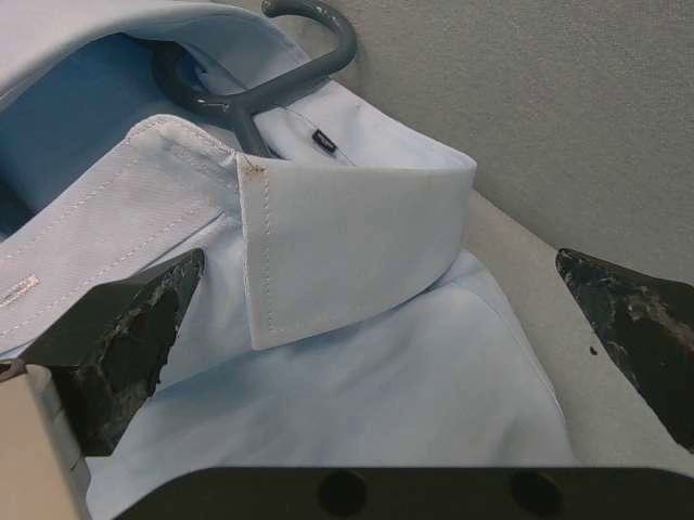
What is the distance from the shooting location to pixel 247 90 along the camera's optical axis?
0.562 ft

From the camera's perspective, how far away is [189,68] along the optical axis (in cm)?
17.8

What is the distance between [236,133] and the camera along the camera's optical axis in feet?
0.548

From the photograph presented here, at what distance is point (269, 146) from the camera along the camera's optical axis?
16.8 centimetres

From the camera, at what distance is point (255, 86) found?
0.186 m

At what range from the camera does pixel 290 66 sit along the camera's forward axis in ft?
0.614

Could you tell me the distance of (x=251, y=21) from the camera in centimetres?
16.9

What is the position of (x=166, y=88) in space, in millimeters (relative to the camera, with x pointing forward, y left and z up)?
(171, 71, 71)

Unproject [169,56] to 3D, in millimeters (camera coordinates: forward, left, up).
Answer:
(171, 70, 84)

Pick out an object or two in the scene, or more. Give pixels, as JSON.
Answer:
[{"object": "grey hanger", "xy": [309, 60]}]

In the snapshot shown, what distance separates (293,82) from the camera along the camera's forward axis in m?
0.181
